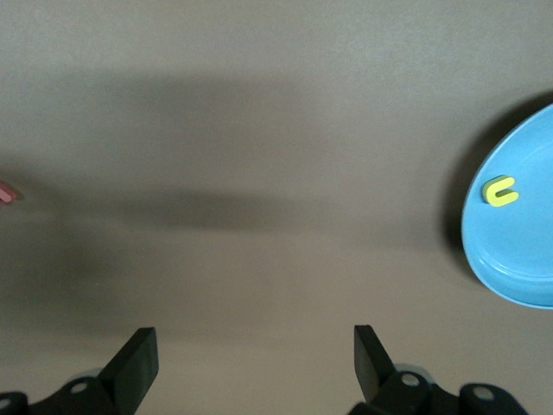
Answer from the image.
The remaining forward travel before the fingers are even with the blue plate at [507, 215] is 13.6 cm.
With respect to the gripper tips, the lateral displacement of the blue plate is 21.7 cm to the right.
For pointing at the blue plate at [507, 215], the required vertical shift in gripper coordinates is up.
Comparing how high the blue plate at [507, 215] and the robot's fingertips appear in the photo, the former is higher.
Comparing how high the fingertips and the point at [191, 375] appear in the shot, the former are higher.
